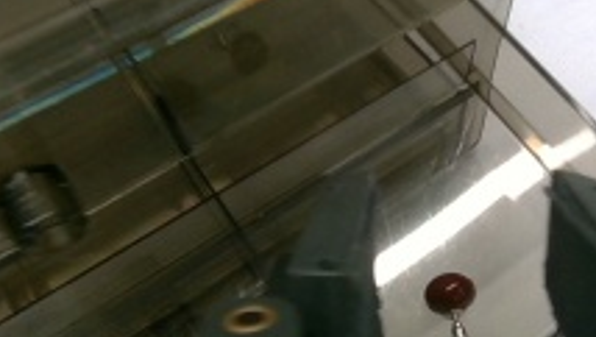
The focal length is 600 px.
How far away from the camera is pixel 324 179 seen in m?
0.153

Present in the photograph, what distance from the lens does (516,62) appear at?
0.442ft

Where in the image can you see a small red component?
(447, 296)

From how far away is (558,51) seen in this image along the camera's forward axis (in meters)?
0.210

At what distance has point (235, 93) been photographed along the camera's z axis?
11.1 centimetres

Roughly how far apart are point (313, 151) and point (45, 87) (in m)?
0.066

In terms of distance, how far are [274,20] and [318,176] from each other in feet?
0.183

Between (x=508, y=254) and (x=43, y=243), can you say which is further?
(x=508, y=254)

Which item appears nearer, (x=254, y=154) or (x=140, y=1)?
(x=140, y=1)

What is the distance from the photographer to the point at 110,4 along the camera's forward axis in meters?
0.092

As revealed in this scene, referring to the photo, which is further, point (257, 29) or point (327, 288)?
point (257, 29)

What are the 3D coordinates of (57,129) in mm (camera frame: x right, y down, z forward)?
(-34, -6, 94)

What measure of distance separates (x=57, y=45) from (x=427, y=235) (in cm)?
12.2

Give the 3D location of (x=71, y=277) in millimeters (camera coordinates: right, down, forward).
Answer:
(-44, 21, 126)

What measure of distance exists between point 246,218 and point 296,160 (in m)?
0.019

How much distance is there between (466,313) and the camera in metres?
0.167

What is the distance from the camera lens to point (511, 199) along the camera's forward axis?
0.183 meters

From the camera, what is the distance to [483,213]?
0.597 ft

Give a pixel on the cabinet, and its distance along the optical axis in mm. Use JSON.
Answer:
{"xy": [93, 62], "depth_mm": 90}
